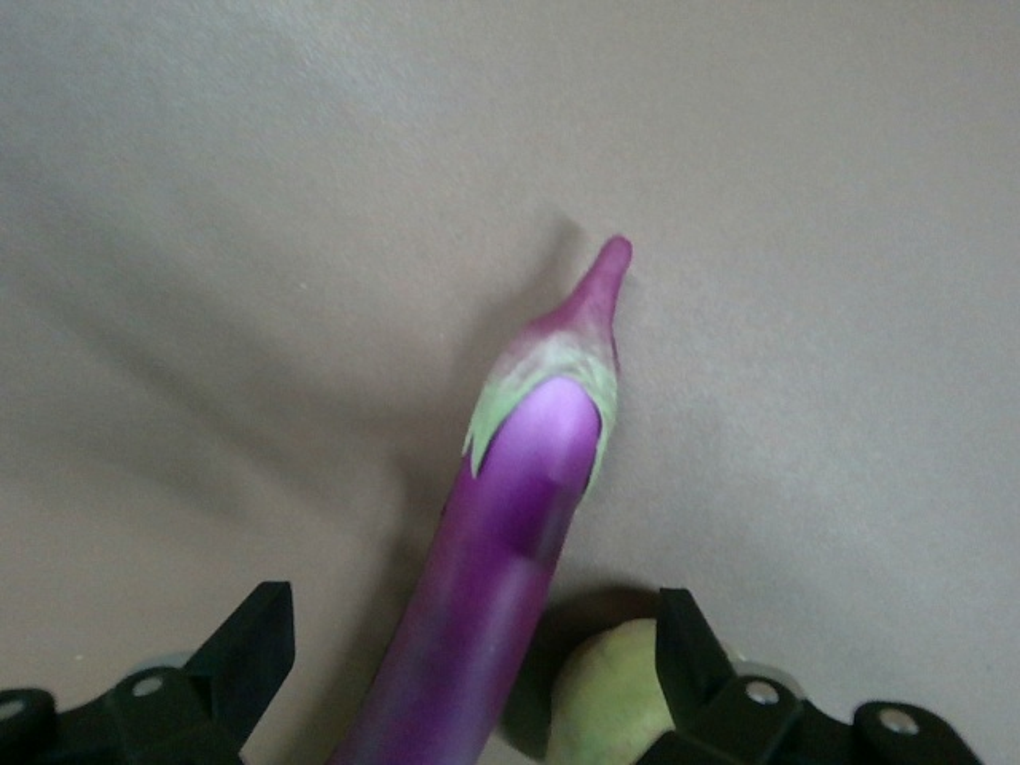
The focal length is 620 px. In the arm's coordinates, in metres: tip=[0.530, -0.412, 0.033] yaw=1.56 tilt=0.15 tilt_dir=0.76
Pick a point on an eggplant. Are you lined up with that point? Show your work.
Eggplant: at (496, 550)
Going straight down, the gripper lands at: (475, 617)
Offset right in the image: about 0.006 m
Offset up in the image: about 0.019 m
Image right, in the arm's axes = (cos(yaw), sin(yaw)) = (cos(1.56), sin(1.56)) = (0.011, 1.000)
Image up, in the arm's axes = (-sin(yaw), cos(yaw)) = (-1.000, 0.011)
Move = offset right * image right + offset up * image up = 0.006 * (0.011, 1.000) + 0.019 * (-1.000, 0.011) = (-0.019, 0.006) m
Target = tip + move = (0.530, -0.412) + (-0.019, 0.006) = (0.511, -0.406) m
Distance to move = sqrt((-0.019)^2 + 0.006^2) = 0.01992 m
Lined up (within 0.02 m)? 0.01992 < 0.02, so yes
